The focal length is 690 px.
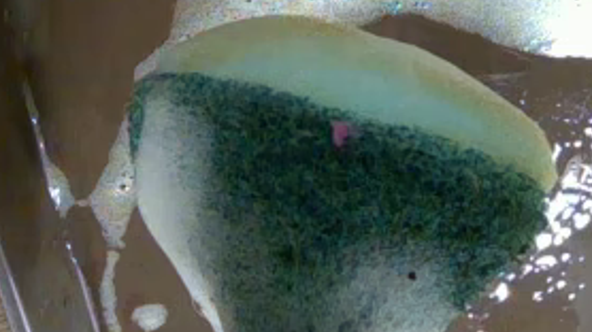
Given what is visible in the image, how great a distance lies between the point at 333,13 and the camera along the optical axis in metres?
0.149

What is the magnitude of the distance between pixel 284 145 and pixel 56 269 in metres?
0.108

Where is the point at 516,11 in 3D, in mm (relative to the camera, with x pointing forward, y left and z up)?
(156, -51, 36)

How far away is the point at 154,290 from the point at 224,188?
0.333ft

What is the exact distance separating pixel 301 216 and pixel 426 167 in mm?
15

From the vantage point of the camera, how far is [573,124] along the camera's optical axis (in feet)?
0.566

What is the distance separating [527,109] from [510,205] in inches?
3.82

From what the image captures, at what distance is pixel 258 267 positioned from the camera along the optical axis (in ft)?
0.254

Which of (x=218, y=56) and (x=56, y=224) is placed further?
(x=56, y=224)

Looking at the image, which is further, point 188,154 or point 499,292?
point 499,292

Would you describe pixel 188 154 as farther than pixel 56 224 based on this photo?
No

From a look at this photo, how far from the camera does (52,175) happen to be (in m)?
0.154

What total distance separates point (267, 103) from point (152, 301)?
110mm

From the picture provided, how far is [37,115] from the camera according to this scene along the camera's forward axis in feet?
0.484

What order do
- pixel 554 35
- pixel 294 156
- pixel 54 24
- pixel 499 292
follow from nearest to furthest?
pixel 294 156 → pixel 54 24 → pixel 554 35 → pixel 499 292

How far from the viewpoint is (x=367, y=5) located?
149 millimetres

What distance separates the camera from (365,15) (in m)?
0.150

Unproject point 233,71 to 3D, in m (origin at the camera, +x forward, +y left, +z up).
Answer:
(0.078, 0.007, 0.011)

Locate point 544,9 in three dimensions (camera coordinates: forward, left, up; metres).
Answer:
(0.157, -0.058, 0.036)

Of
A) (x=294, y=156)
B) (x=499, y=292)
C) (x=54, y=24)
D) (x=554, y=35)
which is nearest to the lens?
(x=294, y=156)

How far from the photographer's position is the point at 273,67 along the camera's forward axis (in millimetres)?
78

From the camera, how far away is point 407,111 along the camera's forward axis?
0.250ft
